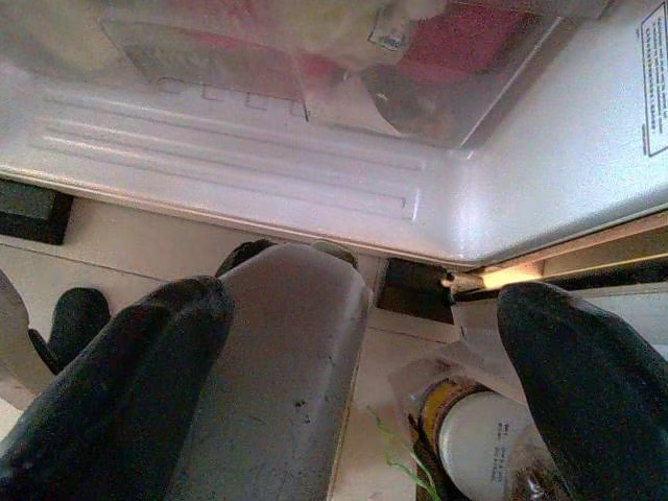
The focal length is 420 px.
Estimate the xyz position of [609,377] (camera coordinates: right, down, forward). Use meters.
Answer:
(0.043, 0.021, 0.066)

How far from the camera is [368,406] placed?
1.788ft

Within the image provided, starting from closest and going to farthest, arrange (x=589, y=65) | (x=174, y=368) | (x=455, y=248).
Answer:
(x=174, y=368)
(x=589, y=65)
(x=455, y=248)

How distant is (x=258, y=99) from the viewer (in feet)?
1.48

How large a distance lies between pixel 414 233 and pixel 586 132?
0.23m

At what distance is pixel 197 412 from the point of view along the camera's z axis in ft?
0.31

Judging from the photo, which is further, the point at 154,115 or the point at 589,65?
the point at 154,115

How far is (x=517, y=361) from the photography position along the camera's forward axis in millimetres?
96

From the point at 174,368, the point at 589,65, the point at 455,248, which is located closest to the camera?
the point at 174,368

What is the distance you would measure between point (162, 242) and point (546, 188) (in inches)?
18.83

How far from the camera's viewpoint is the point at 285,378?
0.11m

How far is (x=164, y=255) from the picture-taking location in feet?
1.88

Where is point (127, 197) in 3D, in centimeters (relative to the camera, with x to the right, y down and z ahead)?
(-23.3, -5.4, 47.5)

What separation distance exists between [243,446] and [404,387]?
1.596 ft

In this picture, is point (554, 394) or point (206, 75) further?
point (206, 75)

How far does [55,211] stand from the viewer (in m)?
0.56

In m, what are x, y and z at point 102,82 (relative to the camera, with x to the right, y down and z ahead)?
(-0.254, -0.179, 0.461)

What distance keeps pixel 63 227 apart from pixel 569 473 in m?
0.66

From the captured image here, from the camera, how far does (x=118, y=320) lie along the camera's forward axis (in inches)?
2.78

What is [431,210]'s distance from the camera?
0.44 m

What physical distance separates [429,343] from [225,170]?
32.9 centimetres

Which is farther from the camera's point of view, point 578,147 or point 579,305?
point 578,147

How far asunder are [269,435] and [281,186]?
1.225 feet
